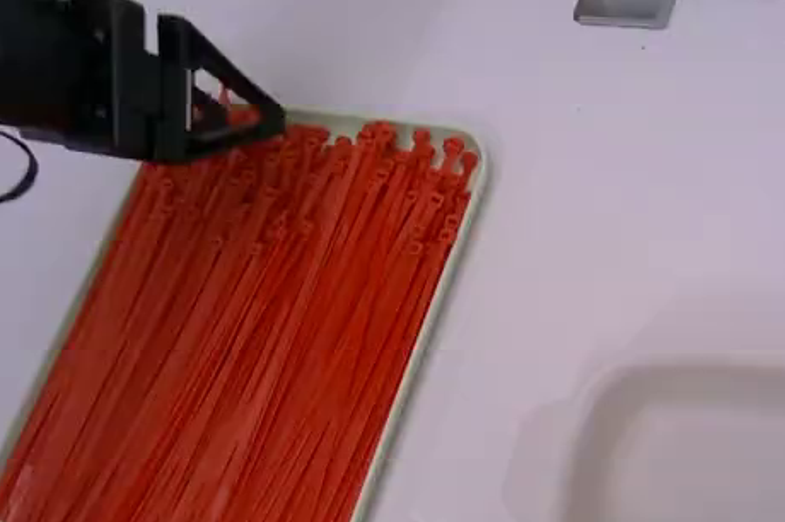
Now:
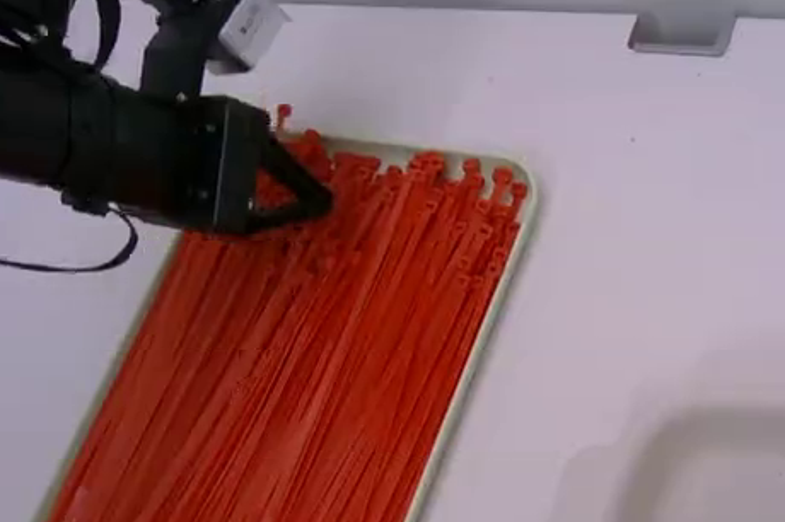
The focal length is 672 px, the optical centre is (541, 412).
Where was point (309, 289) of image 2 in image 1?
[261, 259]
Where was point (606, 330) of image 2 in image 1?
[558, 292]
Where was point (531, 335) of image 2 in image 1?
[485, 299]
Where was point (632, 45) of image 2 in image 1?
[577, 17]
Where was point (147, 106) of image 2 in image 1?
moved
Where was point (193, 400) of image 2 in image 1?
[143, 372]
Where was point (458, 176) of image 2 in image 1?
[408, 146]
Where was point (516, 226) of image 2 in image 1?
[467, 194]
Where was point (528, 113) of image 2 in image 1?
[477, 84]
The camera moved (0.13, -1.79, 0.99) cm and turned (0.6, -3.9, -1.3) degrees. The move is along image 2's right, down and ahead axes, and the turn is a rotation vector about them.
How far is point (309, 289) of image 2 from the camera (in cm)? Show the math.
In image 1: (261, 259)
Lens distortion: small
Corrected for the turn = (261, 259) rotated by (-0.6, 3.9, 1.3) degrees = (317, 265)
Parallax in y = 265 - 289 = -24 px
Pixels from centre = 265 - 412 = -147 px
Depth = (focal length · move down - pixels from centre · move ahead) / parallax = (672 · (-1.79) - (-147) · 0.99) / (-24) = (-1202.88 - (-145.53)) / (-24) = -1057.35 / (-24) = 44.1 cm
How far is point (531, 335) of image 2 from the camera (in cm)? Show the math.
In image 1: (485, 299)
Lens distortion: small
Corrected for the turn = (485, 299) rotated by (-0.6, 3.9, 1.3) degrees = (533, 306)
Parallax in y = 306 - 335 = -29 px
Pixels from centre = 306 - 412 = -106 px
Depth = (focal length · move down - pixels from centre · move ahead) / parallax = (672 · (-1.79) - (-106) · 0.99) / (-29) = (-1202.88 - (-104.94)) / (-29) = -1097.94 / (-29) = 37.9 cm
